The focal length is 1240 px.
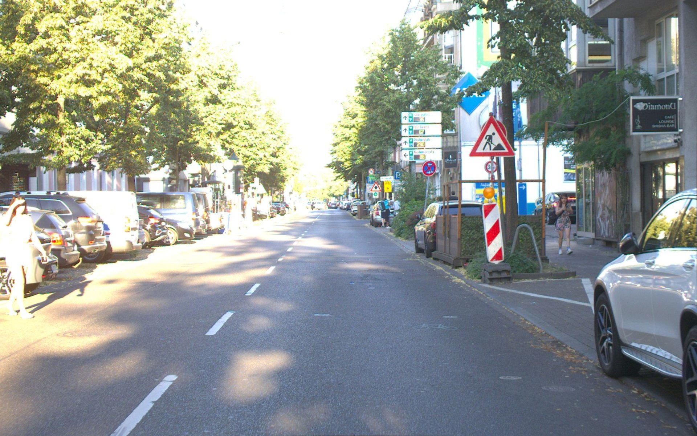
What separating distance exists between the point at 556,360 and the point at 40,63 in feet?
79.8

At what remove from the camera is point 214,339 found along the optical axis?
13.4m

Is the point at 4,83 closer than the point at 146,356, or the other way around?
the point at 146,356

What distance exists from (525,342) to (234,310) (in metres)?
4.99

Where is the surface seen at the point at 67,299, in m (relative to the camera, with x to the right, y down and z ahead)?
(-4.59, 1.40, 20.48)

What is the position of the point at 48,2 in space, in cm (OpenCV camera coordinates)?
(-867, -611, 3628)

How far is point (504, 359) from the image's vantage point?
11997 millimetres

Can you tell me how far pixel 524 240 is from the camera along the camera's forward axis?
24.2m

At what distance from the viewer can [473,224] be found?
26.7 meters

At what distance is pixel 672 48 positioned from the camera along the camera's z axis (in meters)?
28.5

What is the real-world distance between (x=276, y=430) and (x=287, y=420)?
392 millimetres

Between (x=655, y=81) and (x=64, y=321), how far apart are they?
16669 millimetres

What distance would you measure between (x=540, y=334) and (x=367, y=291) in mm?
6842

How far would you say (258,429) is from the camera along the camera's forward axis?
826cm

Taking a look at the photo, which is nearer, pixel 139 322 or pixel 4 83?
pixel 139 322

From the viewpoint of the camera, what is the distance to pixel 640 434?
828 centimetres

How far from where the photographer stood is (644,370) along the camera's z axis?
10372 millimetres

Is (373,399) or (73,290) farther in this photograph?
(73,290)

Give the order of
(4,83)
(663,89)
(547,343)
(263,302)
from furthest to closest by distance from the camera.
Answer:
(4,83) → (663,89) → (263,302) → (547,343)

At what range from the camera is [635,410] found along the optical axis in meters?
9.18

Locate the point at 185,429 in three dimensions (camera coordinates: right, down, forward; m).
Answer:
(-1.06, 1.41, 8.19)

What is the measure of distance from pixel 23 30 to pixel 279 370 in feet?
81.3

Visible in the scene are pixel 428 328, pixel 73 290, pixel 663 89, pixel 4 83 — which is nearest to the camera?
pixel 428 328
